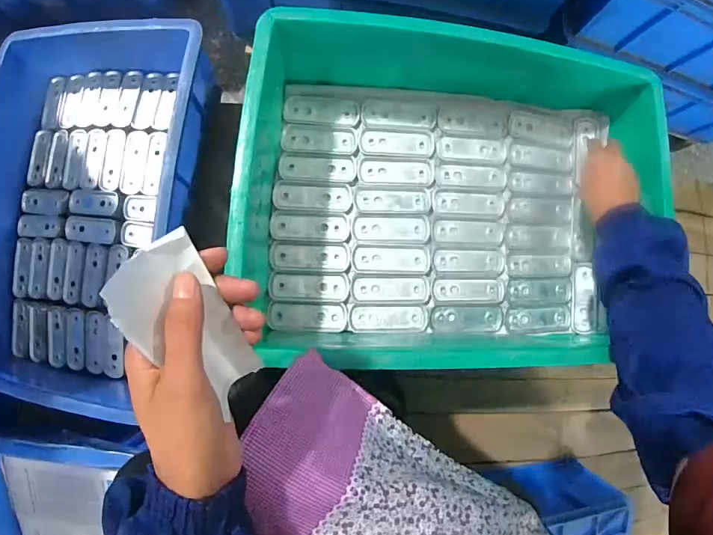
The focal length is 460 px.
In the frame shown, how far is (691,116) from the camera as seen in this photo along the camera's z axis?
0.666 meters

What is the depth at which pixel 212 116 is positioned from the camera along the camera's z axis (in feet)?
2.234

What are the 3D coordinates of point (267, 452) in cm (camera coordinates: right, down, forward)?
(-6.3, 12.6, 29.5)

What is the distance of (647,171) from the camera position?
0.466 meters

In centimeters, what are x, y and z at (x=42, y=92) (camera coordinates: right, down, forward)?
(-57.2, -29.7, 63.8)

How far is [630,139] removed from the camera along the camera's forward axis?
50.5 centimetres

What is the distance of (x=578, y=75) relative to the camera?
0.483 meters

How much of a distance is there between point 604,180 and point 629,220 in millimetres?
87

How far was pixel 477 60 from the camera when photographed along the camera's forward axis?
49.7cm

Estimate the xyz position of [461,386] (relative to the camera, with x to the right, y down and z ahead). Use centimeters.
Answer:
(18.1, 21.0, 77.7)

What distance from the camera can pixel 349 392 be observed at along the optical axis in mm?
379

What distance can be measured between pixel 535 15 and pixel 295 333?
566 millimetres

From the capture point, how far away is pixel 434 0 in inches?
22.96

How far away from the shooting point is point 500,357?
413mm

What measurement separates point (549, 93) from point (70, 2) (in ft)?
2.820
